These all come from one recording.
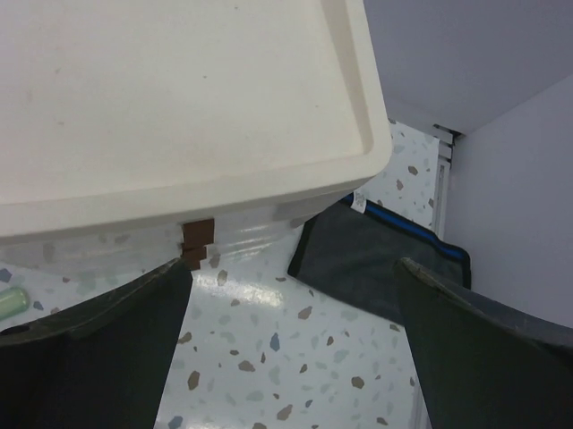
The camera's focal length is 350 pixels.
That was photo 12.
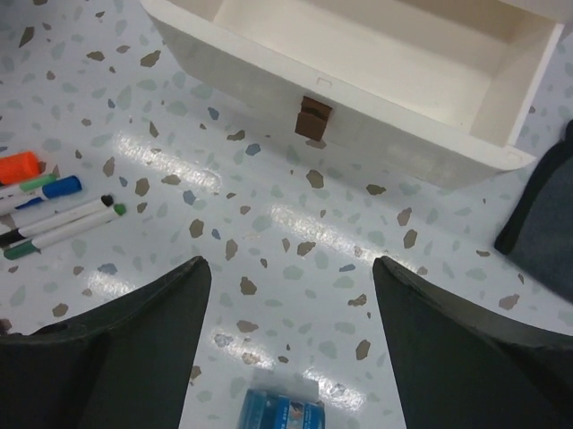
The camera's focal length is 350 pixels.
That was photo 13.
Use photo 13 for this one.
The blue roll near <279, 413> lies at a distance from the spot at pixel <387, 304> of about 21 cm.
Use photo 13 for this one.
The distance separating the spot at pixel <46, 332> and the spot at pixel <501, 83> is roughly 30 cm.
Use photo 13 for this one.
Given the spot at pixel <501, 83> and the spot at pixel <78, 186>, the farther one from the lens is the spot at pixel <78, 186>.
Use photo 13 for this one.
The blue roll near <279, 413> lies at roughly 29 cm from the camera.
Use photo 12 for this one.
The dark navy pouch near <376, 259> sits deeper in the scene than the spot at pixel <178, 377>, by 10 cm.
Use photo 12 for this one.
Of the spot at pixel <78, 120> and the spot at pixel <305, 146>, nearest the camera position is the spot at pixel <78, 120>.
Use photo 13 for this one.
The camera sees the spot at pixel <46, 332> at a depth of 7 cm.
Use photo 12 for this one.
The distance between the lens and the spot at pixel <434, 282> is 11 cm.
